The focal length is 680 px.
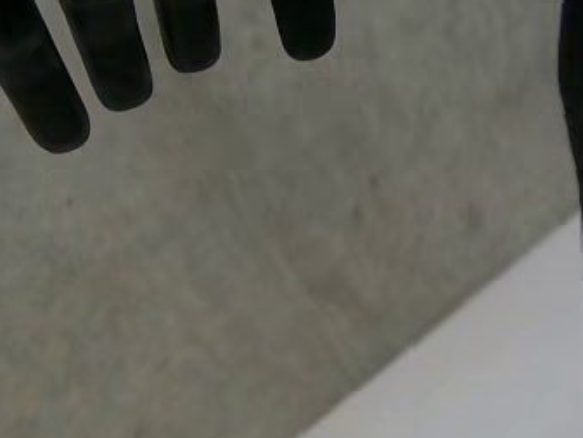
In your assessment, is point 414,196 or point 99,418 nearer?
point 99,418

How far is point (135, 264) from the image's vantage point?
0.654 meters

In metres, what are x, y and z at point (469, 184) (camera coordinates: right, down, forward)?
(0.199, -0.038, 0.758)

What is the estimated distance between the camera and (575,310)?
54.8cm

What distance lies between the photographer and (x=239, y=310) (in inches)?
26.66

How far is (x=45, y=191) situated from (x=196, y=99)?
16.9cm

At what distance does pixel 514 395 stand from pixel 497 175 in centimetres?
34.3

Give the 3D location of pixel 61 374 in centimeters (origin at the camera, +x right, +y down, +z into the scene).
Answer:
(-21.4, 14.5, 62.7)

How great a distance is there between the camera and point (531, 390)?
0.473m

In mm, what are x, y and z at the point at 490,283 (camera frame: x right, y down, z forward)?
(221, 72, 748)

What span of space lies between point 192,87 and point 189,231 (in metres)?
0.143

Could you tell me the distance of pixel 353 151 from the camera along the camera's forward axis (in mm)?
724

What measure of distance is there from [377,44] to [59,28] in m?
0.324

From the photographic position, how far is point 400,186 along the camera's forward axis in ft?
2.411

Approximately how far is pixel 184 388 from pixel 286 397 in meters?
0.104

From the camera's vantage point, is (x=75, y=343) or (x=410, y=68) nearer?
(x=75, y=343)

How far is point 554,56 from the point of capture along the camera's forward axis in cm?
80.1

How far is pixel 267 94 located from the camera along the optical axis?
0.704 m

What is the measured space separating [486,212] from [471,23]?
214 millimetres

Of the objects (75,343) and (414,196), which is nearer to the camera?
(75,343)

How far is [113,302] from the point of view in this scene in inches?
25.42
